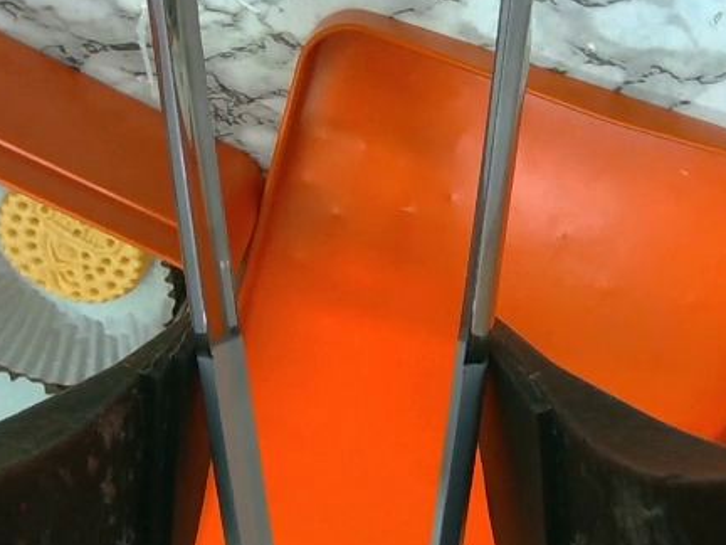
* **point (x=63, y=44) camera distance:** 192 millimeters
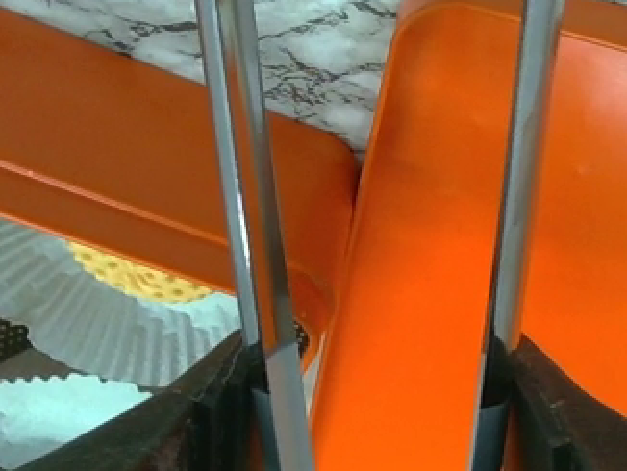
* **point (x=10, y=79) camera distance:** 181 millimeters
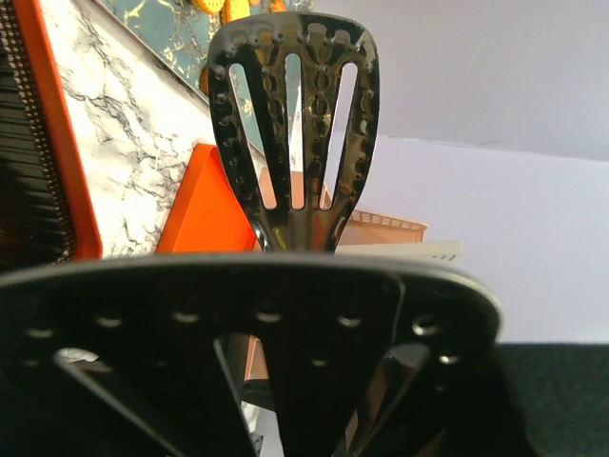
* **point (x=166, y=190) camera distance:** 319 millimeters
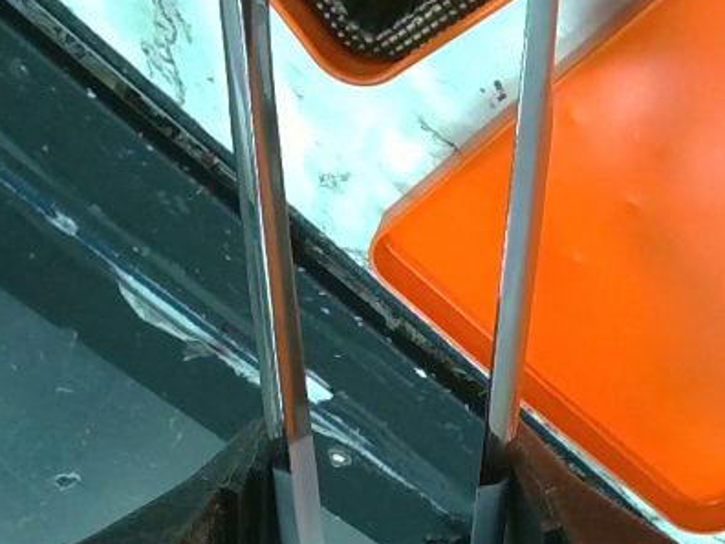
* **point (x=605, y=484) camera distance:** 310 millimeters
